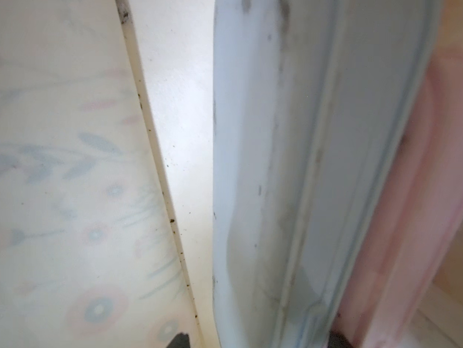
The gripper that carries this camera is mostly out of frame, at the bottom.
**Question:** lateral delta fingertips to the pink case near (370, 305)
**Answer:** Approximately 1.5 in right.

